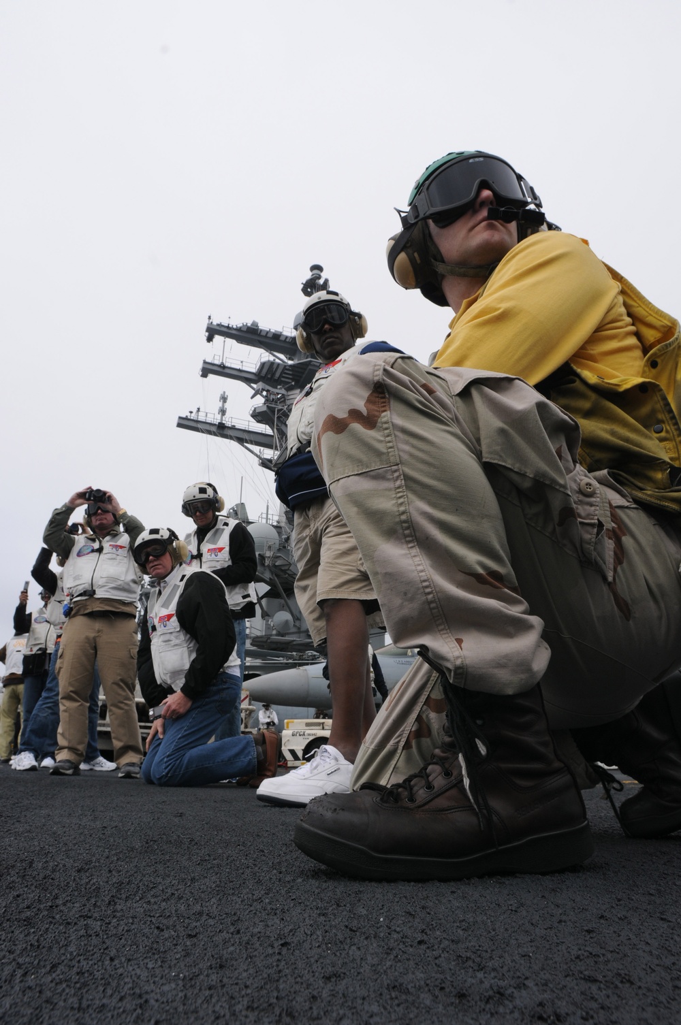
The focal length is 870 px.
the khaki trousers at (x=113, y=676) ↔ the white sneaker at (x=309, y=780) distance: 2.7 m
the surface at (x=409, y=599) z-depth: 1.6 m
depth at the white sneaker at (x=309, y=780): 2.5 m
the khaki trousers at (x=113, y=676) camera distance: 5.0 m
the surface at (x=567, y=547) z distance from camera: 1.7 m
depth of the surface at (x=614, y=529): 1.7 m
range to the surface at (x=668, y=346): 1.9 m
